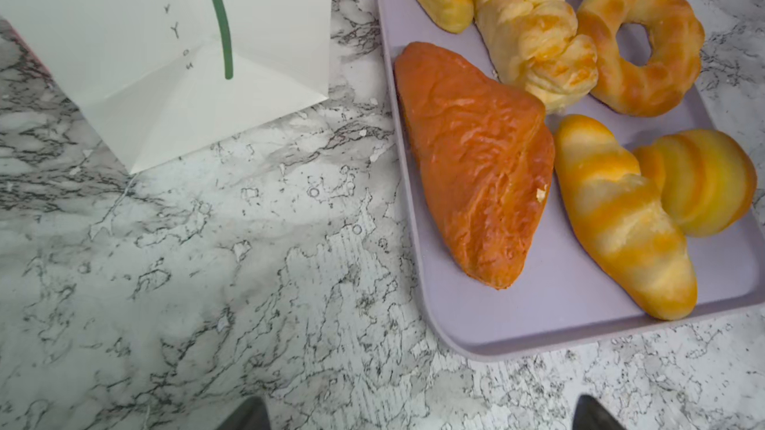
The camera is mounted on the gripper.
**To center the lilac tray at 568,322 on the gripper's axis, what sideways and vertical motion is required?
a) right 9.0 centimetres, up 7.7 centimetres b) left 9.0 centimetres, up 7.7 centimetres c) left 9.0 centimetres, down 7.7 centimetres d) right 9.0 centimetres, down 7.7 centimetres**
d

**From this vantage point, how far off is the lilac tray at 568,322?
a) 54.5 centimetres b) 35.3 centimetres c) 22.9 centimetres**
c

